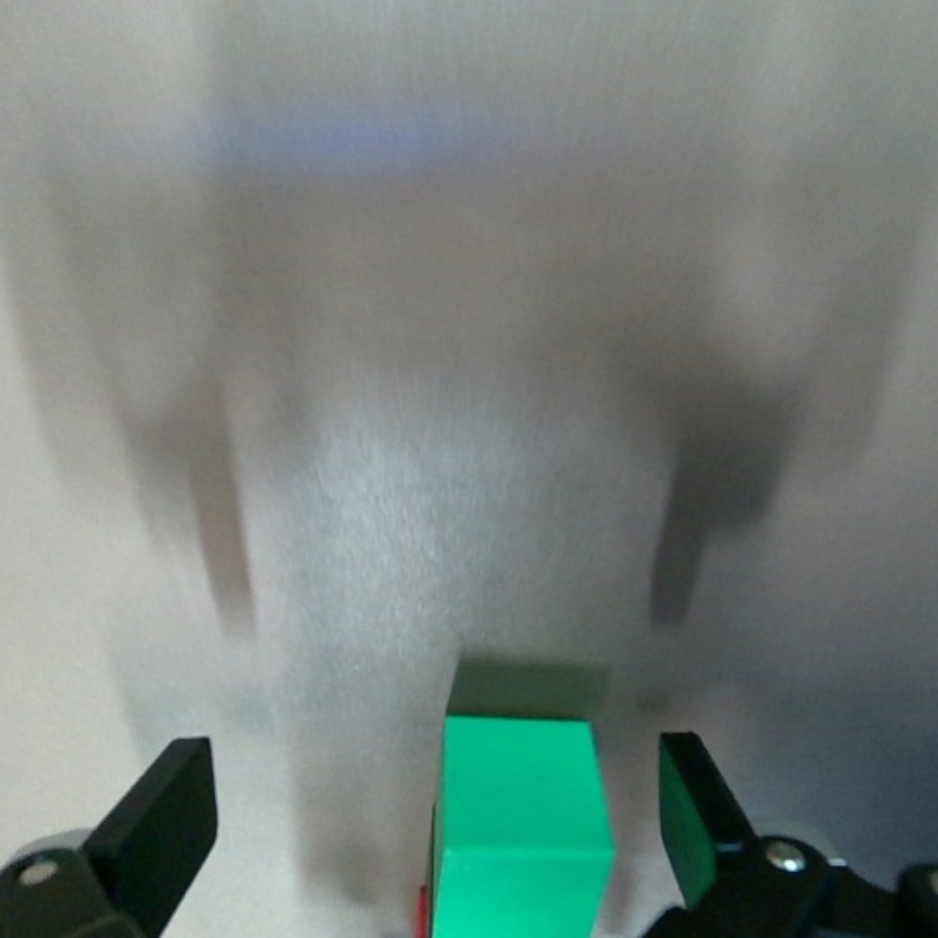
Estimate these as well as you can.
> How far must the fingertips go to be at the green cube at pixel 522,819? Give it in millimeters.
24 millimeters
